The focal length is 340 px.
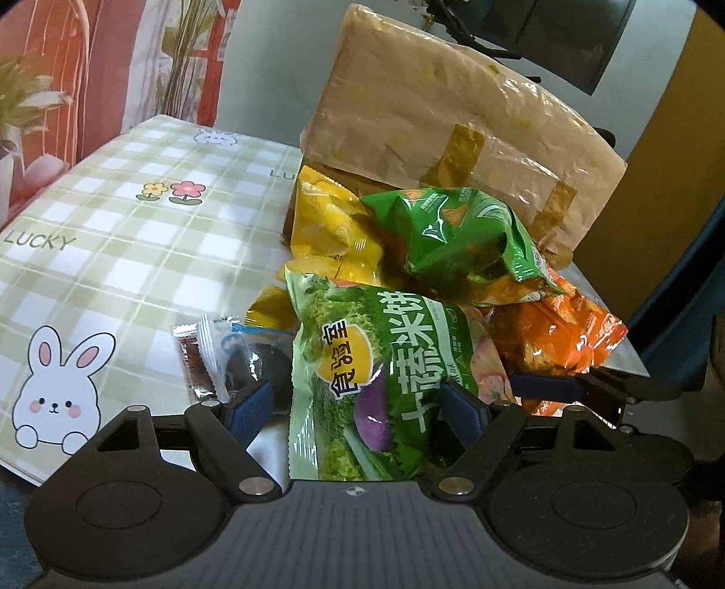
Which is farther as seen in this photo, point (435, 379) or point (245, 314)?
point (245, 314)

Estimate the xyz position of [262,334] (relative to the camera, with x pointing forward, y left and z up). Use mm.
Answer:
(203, 58, -17)

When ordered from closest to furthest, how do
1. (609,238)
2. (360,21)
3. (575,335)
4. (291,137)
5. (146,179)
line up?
1. (360,21)
2. (575,335)
3. (146,179)
4. (609,238)
5. (291,137)

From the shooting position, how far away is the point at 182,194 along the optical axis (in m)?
0.311

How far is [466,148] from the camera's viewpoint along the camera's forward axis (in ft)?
0.791

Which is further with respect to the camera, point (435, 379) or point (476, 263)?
point (476, 263)

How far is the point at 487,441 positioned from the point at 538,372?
0.180 meters

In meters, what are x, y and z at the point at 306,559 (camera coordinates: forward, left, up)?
(0.041, 0.008, -0.039)

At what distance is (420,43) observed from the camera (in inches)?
7.31

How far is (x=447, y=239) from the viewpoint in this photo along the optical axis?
204 millimetres

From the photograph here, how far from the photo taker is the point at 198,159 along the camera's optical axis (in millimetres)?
379

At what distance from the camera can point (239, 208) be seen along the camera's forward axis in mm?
325

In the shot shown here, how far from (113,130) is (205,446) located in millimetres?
571

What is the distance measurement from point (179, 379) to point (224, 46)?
0.815 metres

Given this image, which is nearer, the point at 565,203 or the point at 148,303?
the point at 148,303

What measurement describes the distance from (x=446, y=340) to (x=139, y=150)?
0.453m

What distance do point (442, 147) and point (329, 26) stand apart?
1.258 metres

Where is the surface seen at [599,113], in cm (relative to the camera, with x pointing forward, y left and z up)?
(96.4, -101.4, 80.9)

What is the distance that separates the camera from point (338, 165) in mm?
258

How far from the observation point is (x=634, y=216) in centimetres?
66.2

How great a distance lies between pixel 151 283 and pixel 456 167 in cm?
25.7

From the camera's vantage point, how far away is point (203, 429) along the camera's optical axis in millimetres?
79

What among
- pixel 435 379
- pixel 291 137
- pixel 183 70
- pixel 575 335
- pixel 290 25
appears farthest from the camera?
pixel 291 137
